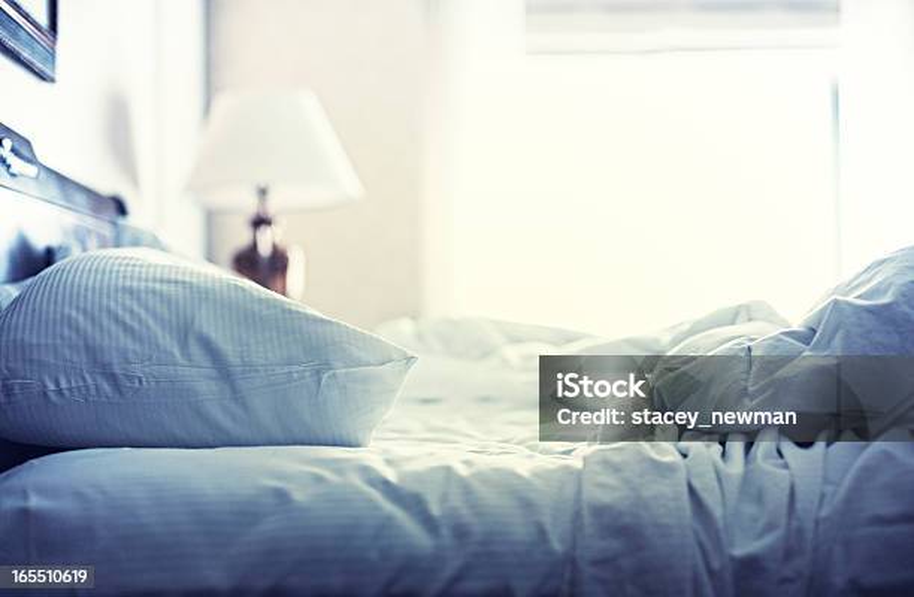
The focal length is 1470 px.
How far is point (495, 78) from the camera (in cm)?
399.4
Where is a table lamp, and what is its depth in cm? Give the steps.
Pixel: (271, 173)
Opposite edges: (266, 93), (280, 293)
Size in the image = sqrt((280 - 266)**2 + (293 - 93)**2) = 200 px
Real size ~ 46.0 cm
Depth = focal length * real size / size in the image = 1470 * 46.0 / 200 = 338.1 cm
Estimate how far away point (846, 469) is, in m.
1.939
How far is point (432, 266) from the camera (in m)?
3.967
